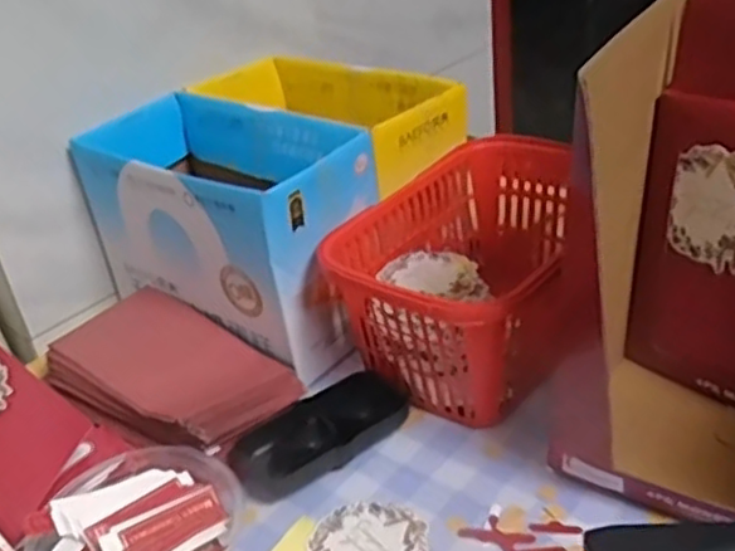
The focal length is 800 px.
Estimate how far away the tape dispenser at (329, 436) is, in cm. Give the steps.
Endpoints: (240, 482), (396, 388)
Real size ≈ 11.8 cm
Size in the image = √((396 − 240)² + (482 − 388)²) = 182 px
Distance from the camera = focal length × real size / size in the image = 800 × 11.8 / 182 = 51.9 cm
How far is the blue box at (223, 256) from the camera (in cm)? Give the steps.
Endpoints: (72, 164), (375, 164)
Real size ≈ 23.9 cm
Size in the image = 375 − 72 = 303 px
Distance from the camera = focal length × real size / size in the image = 800 × 23.9 / 303 = 63.1 cm
